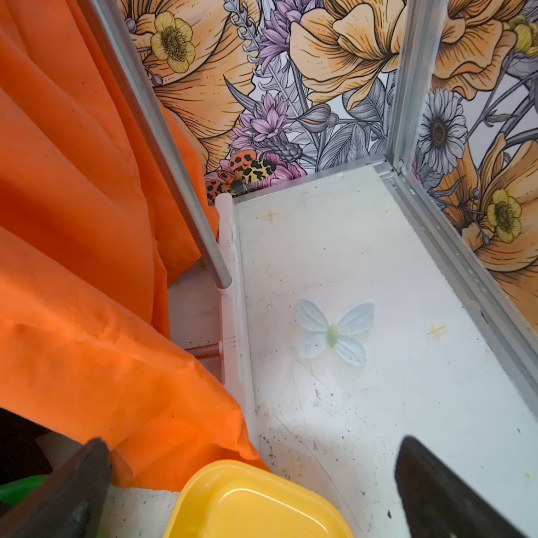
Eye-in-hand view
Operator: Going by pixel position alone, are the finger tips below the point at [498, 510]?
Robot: No.
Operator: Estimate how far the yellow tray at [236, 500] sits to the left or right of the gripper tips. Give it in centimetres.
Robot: Estimate: 1.7 centimeters to the left.
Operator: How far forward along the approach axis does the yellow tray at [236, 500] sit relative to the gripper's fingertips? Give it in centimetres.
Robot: Approx. 12.7 centimeters.
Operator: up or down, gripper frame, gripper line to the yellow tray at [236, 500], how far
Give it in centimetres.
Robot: Move 25.1 centimeters down.
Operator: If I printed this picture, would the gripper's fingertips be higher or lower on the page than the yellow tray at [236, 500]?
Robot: The gripper's fingertips are higher in the picture.
